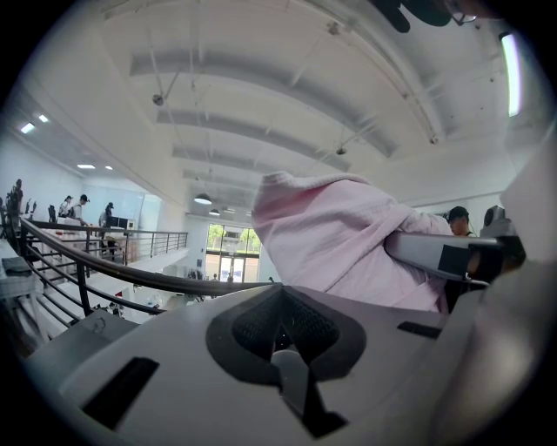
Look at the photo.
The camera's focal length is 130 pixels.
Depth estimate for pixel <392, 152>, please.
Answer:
About 8.1 ft.
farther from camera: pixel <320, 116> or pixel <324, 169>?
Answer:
Pixel <324, 169>.
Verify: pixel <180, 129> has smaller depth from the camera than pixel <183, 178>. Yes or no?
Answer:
Yes.
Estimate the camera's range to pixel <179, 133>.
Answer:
About 8.4 ft.
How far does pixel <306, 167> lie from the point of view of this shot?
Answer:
About 13.6 ft.
